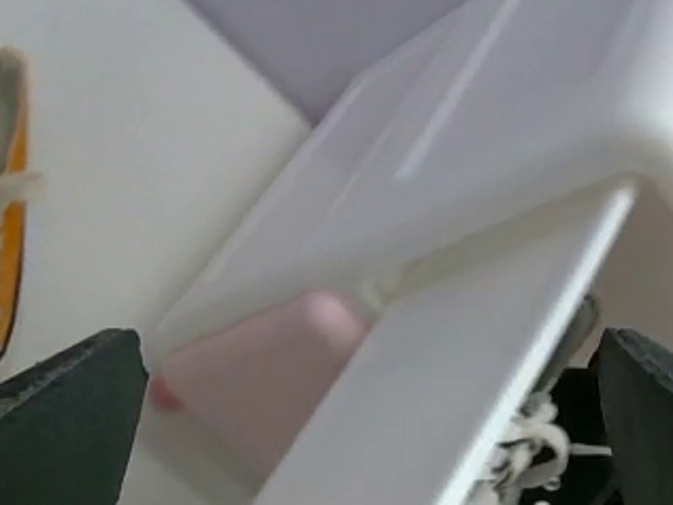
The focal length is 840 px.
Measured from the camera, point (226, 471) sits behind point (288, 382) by 18.2 centimetres.
